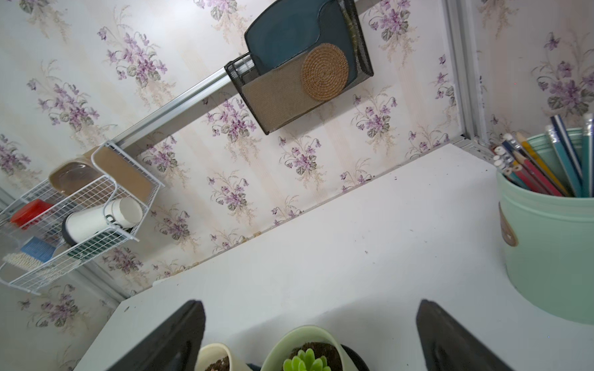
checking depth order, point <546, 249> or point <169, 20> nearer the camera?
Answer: point <546, 249>
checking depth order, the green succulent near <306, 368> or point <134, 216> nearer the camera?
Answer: the green succulent near <306, 368>
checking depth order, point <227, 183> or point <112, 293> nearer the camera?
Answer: point <227, 183>
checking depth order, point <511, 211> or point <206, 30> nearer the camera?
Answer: point <511, 211>
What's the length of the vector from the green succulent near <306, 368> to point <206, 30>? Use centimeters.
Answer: 60.9cm
